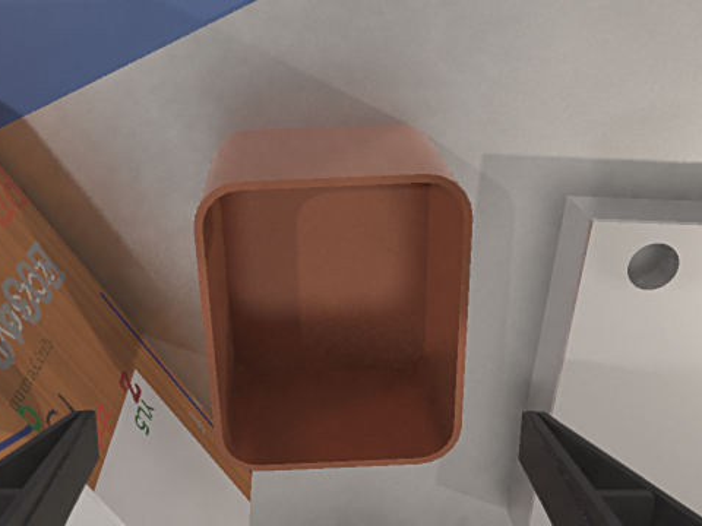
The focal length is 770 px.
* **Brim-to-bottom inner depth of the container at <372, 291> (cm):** 3.7 cm
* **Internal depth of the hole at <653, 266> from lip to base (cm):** 0.7 cm
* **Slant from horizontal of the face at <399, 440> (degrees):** 90°
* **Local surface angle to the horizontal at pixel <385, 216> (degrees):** 0°
